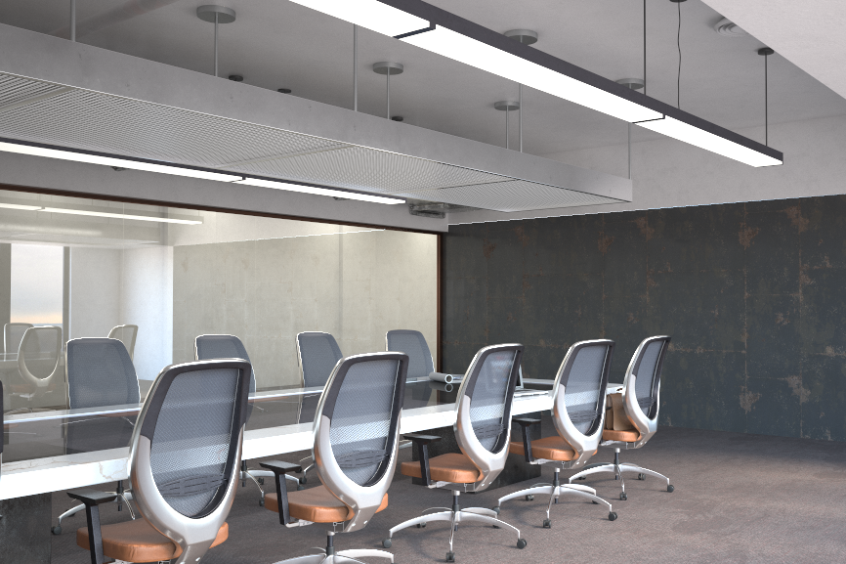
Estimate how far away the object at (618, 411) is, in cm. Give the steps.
Edges: (619, 390), (619, 430)
Actual span ≈ 29.5 cm
Span in the image = 430 − 390 = 40 px
Focal length ≈ 870 px
Depth = focal length × actual span / span in the image = 870 × 29.5 / 40 = 641.6 cm
